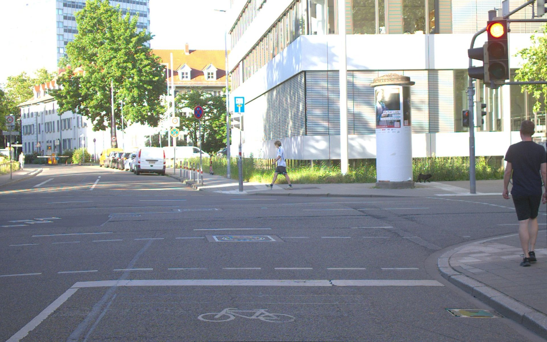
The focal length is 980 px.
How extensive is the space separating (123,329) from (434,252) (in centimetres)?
736

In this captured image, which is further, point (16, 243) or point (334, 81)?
point (334, 81)

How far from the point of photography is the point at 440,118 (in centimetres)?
4772

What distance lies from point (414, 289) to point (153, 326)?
3643 millimetres

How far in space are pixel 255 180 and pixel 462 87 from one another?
11399 millimetres

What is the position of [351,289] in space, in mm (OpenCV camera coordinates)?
(922, 1389, 11191)

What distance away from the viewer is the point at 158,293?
35.5 feet

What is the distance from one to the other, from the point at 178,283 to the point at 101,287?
882 millimetres

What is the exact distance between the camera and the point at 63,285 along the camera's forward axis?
37.7ft

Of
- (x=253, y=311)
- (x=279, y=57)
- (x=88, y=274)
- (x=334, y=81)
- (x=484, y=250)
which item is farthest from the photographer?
(x=279, y=57)

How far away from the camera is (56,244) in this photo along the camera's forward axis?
16510mm

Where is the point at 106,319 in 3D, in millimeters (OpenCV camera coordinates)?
(-1521, 1395, 8994)

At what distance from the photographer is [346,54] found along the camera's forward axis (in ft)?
154

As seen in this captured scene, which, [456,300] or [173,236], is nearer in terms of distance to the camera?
[456,300]

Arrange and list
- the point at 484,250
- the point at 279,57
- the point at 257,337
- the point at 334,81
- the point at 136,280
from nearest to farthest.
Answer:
1. the point at 257,337
2. the point at 136,280
3. the point at 484,250
4. the point at 334,81
5. the point at 279,57

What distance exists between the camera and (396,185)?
119 ft

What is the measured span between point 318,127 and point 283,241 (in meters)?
31.1

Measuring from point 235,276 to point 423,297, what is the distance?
8.50 ft

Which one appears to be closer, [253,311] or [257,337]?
[257,337]

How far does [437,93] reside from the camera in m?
47.6

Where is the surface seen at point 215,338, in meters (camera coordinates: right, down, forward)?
(-0.47, 1.42, 8.17)

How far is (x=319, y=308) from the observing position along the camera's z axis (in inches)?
390

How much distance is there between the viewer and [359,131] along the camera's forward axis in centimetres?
4731
